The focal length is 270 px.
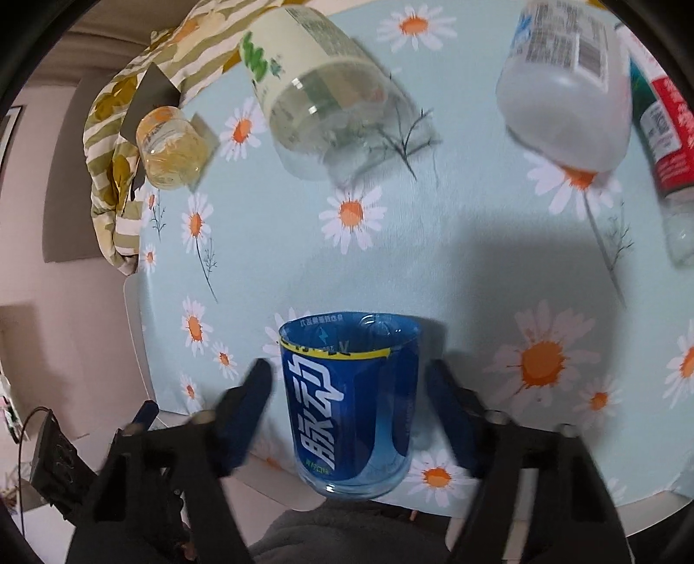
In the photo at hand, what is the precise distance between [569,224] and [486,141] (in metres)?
0.058

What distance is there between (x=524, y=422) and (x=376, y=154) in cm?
17.3

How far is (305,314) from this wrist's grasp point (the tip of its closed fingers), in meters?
0.054

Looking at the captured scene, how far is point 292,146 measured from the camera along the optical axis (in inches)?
4.49

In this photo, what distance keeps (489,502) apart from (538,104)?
0.408 feet

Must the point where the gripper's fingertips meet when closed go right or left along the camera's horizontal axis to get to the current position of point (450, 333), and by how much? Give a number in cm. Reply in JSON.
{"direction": "right", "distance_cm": 5.2}

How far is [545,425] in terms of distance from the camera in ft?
0.352

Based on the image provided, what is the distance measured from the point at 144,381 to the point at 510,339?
0.398 m

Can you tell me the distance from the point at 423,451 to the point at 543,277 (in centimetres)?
12.5

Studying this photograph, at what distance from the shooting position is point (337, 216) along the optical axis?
0.148m

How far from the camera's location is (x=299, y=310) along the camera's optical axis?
0.560ft

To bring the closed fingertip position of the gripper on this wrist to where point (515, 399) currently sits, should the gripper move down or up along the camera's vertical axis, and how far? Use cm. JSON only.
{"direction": "down", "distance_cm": 2.0}

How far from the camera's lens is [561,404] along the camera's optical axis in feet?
0.337

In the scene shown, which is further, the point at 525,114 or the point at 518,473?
the point at 525,114

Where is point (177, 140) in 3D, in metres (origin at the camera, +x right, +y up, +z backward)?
(-0.140, 0.128, -0.158)

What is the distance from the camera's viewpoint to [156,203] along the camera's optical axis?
25.3 cm

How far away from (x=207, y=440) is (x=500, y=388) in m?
0.136

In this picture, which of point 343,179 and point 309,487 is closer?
point 343,179

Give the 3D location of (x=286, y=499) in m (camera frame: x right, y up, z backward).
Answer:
(-0.052, -0.173, -0.174)

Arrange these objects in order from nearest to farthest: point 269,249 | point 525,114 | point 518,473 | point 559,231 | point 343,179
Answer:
point 518,473, point 525,114, point 559,231, point 343,179, point 269,249

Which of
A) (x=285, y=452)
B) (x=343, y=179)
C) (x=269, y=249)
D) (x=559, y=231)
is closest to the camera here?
(x=559, y=231)

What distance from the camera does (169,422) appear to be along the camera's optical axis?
272 mm

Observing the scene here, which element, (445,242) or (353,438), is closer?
(353,438)

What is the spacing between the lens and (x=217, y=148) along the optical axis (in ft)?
0.617

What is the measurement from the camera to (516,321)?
11.3 cm

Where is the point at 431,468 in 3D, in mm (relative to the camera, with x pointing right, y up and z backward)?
(56, -115, -143)

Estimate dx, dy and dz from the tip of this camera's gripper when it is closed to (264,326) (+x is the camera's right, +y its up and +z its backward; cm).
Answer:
(-6.2, 1.4, -5.9)
